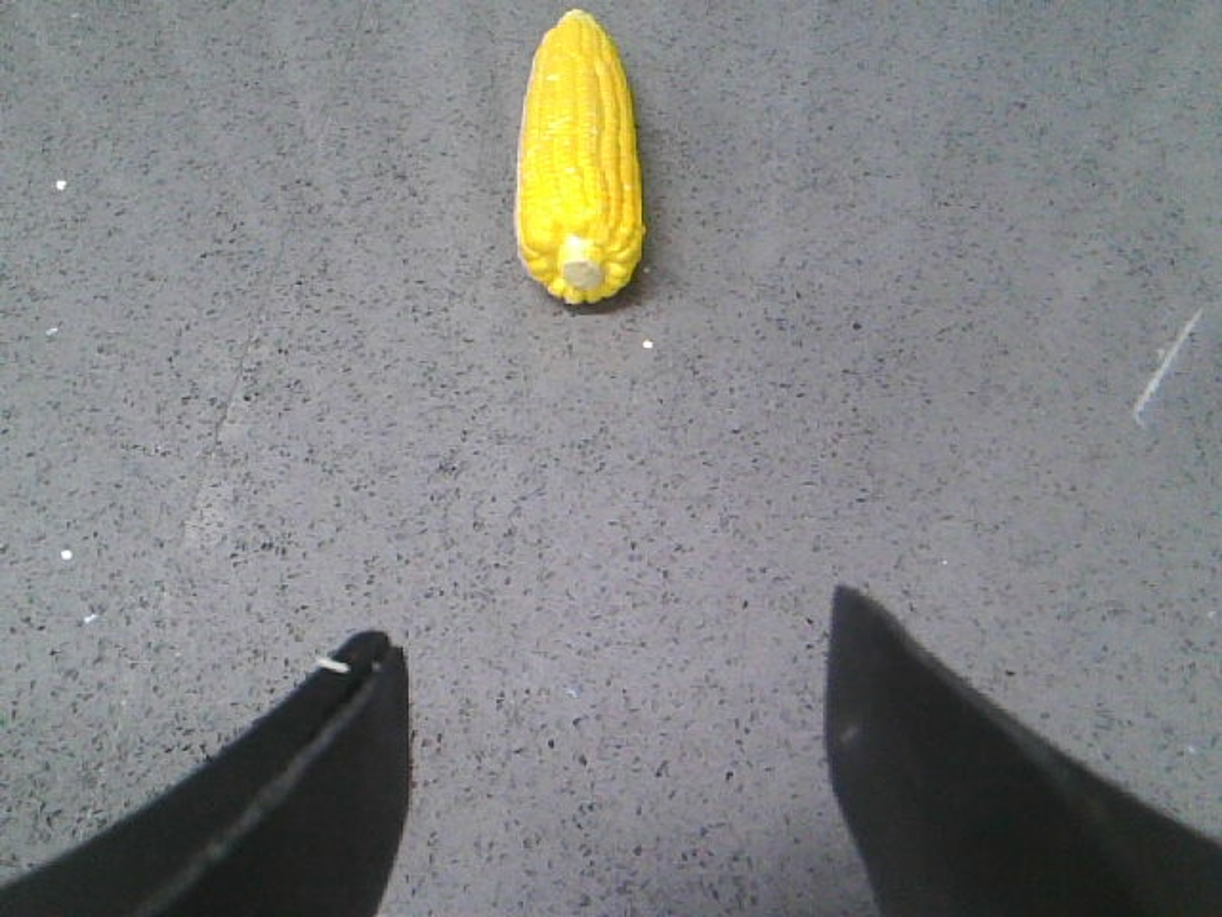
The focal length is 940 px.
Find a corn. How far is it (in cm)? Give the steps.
Pixel: (579, 170)
Endpoints: (518, 161), (636, 151)
Apparent size = √((636 − 518)² + (161 − 151)²) = 118 px
Actual size ≈ 4.7 cm
Depth = focal length × actual size ÷ apparent size = 940 × 4.7 ÷ 118 = 37.4 cm
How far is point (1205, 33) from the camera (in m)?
0.492
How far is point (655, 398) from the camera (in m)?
0.350
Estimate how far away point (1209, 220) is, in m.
0.405
